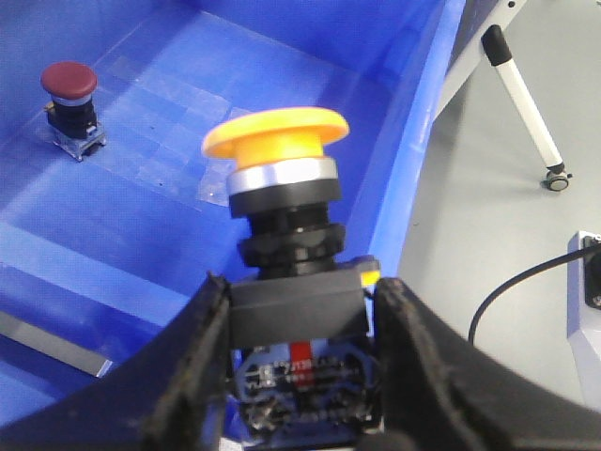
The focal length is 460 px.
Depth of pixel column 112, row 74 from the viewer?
Roughly 46.5 centimetres

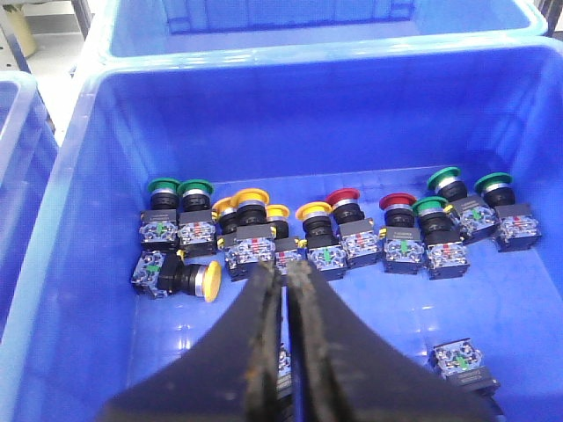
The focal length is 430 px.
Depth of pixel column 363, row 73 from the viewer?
Roughly 39.6 centimetres

